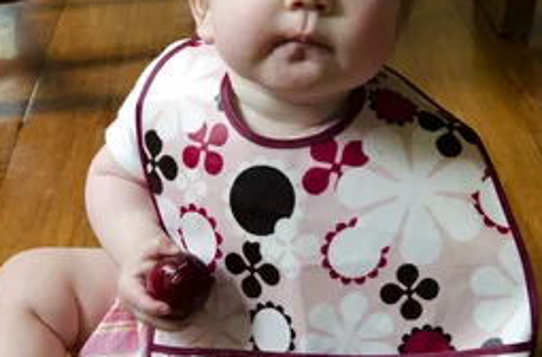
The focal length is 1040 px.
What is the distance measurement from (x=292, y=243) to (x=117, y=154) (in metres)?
0.14

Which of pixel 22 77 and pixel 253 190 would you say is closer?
pixel 253 190

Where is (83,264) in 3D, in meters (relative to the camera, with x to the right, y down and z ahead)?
(-0.13, 0.06, 0.74)

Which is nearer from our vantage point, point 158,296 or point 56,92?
point 158,296

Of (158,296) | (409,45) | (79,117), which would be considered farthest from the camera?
(409,45)

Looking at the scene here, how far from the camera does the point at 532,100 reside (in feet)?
3.99

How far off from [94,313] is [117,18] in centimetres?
73

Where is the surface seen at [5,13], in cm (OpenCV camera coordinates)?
(-36, -22, 138)

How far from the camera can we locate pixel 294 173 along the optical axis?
2.06ft

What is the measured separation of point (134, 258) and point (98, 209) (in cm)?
8

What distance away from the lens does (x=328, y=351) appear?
2.06 ft

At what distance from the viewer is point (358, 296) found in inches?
24.6

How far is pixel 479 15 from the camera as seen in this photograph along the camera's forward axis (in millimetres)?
1449

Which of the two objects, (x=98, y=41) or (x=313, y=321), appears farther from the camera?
(x=98, y=41)

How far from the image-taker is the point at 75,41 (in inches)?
51.7

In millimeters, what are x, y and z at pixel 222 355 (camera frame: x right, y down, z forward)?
(-30, 107, 630)

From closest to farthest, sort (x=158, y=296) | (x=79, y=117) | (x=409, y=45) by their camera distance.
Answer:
1. (x=158, y=296)
2. (x=79, y=117)
3. (x=409, y=45)

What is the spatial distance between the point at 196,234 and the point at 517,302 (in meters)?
0.20

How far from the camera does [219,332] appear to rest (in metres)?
0.64

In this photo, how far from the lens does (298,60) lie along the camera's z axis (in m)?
0.58

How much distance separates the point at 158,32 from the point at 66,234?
48cm

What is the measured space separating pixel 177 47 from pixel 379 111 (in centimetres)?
15

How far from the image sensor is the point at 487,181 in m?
0.64
